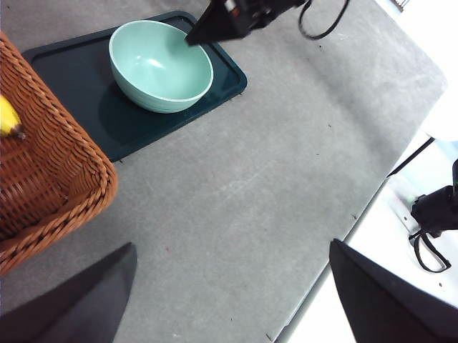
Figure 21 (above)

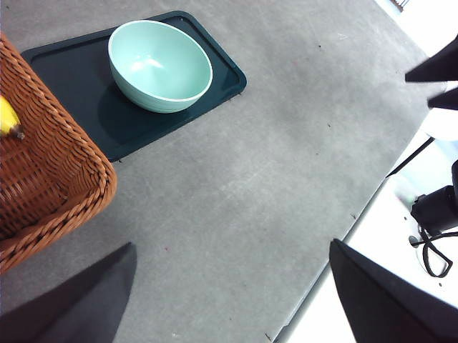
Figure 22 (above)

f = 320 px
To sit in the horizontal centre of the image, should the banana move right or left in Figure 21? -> right
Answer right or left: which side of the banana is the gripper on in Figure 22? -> right
